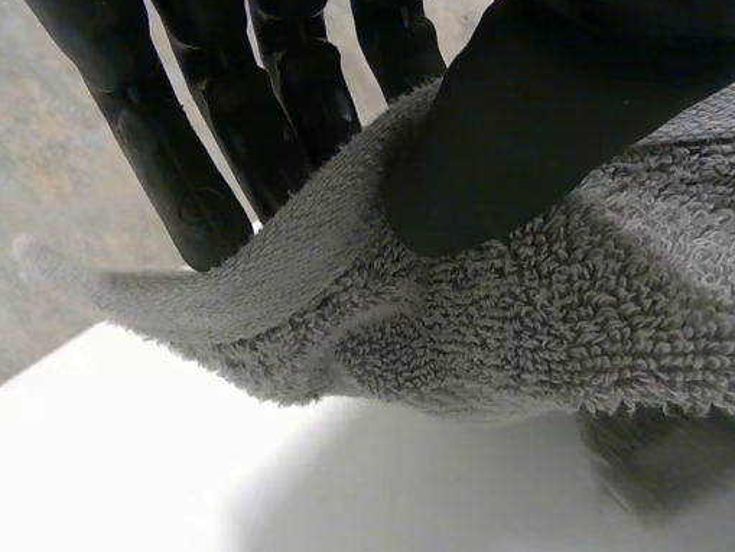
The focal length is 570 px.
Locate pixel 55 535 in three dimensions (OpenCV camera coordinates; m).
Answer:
(-0.176, 0.146, 0.320)

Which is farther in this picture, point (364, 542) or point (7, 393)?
point (7, 393)

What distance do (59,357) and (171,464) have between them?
12.69 inches

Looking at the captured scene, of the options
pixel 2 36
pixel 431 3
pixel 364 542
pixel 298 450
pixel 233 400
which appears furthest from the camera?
pixel 431 3

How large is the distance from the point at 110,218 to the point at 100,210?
0.013 meters

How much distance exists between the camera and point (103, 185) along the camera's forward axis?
592 mm

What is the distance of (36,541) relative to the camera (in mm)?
322

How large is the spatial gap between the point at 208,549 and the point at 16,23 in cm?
52.3

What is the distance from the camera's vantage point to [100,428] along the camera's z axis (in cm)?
40.8

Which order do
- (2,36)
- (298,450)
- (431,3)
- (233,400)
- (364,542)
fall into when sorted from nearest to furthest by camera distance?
(364,542), (298,450), (233,400), (2,36), (431,3)

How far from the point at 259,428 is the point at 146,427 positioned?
0.105m

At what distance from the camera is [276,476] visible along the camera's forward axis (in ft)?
0.932

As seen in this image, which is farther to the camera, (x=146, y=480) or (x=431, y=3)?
(x=431, y=3)

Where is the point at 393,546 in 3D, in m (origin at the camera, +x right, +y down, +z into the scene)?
(0.010, 0.106, 0.223)

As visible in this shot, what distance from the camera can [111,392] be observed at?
45.2 centimetres

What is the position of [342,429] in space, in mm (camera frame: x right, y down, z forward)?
(-13, 79, 293)

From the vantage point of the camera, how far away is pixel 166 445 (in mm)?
351

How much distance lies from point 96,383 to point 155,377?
0.078m

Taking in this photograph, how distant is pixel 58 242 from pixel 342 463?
459 mm

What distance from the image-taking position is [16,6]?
1.729 ft

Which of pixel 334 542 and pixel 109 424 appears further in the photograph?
pixel 109 424

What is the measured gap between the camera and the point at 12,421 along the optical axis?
0.495 m

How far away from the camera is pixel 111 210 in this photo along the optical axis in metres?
0.601
